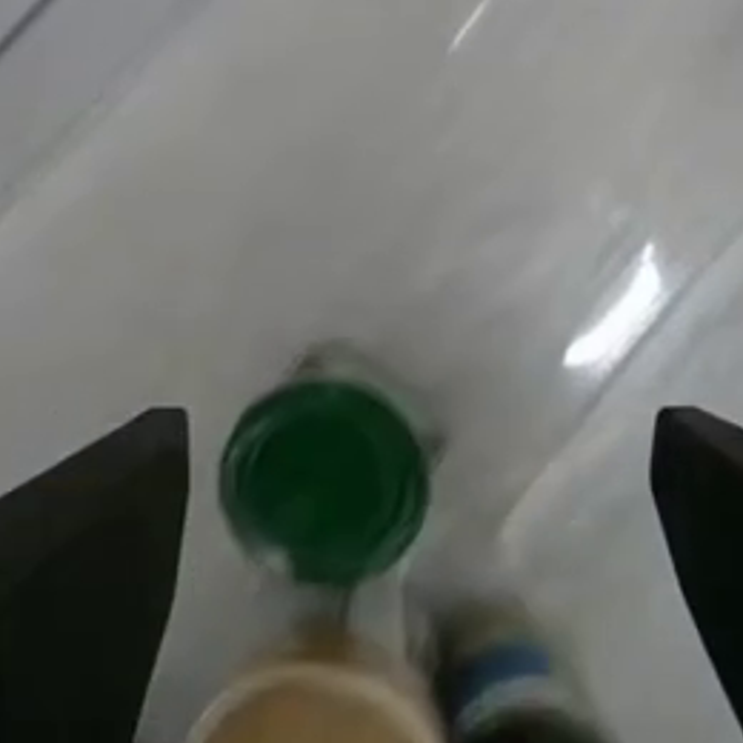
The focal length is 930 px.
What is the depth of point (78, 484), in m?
0.083
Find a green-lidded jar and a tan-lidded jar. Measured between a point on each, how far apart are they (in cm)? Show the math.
Green-lidded jar: at (330, 487), depth ≈ 19.4 cm
Tan-lidded jar: at (310, 730), depth ≈ 19.0 cm
Offset in the image plane ≈ 5.0 cm
Depth offset = 19.4 - 19.0 = 0.4 cm
Total distance = sqrt(offset in the image plane^2 + depth offset^2) = sqrt(5.0^2 + 0.4^2) = 5.0 cm
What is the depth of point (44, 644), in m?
0.068
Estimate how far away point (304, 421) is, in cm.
19.5
